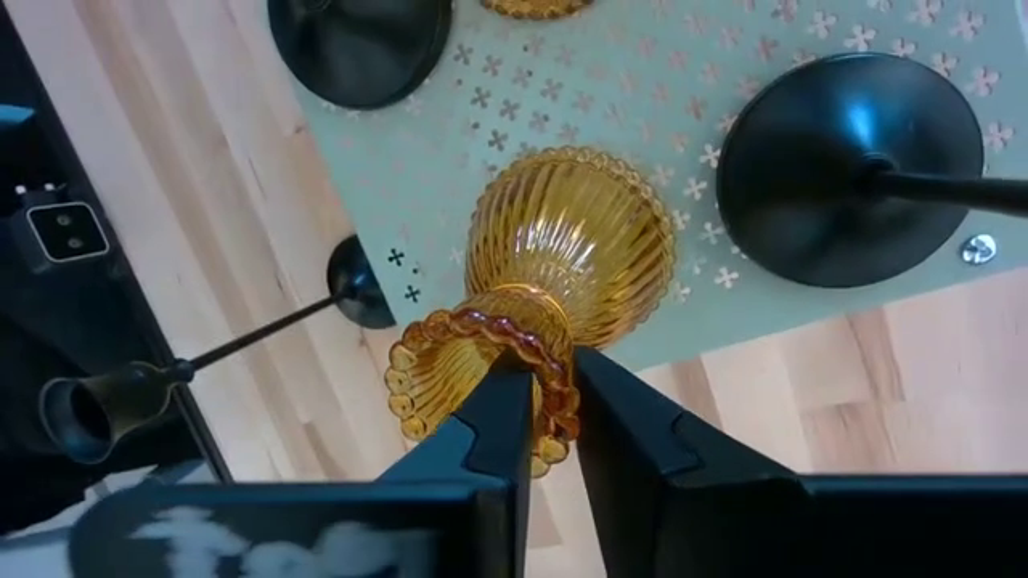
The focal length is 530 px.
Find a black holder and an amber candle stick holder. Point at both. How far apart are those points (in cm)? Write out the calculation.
Black holder: at (852, 183), depth ≈ 13.3 cm
Amber candle stick holder: at (569, 265), depth ≈ 12.2 cm
Offset across the image ≈ 7.7 cm
Depth offset = 13.3 − 12.2 = 1.1 cm
Total distance = √(offset across the image² + depth offset²) = √(7.7² + 1.1²) = 7.8 cm
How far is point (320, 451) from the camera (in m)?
0.420
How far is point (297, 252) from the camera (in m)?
0.380
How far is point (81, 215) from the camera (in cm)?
40.0
